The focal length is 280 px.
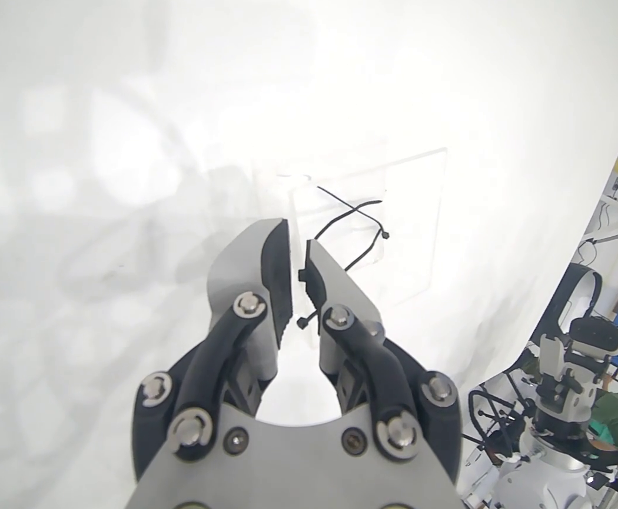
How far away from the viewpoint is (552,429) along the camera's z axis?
342mm

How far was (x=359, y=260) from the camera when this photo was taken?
0.212 m

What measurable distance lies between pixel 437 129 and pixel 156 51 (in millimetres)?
179

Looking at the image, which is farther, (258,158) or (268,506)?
(258,158)

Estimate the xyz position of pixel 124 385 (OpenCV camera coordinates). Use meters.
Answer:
(-0.109, 0.078, 0.160)

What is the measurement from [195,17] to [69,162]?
8.0cm

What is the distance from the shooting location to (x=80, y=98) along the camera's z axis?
10.0 cm

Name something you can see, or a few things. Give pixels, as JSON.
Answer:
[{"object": "clear flat plastic tray", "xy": [434, 208]}, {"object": "thin black plastic zip tie", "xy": [352, 208]}]

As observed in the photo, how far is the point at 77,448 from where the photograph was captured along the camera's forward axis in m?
0.163

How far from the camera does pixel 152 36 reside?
103mm

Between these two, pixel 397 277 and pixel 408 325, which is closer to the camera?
pixel 397 277

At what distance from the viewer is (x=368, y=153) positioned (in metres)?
0.177

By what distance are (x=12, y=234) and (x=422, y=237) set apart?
10.16 inches

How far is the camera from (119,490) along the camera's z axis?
193mm

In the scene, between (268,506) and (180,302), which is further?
(180,302)

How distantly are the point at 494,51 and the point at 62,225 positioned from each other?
29.0 cm

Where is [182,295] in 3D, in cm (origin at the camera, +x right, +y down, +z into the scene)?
(-7.1, 2.3, 15.5)

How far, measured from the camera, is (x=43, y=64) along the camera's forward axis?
0.298ft
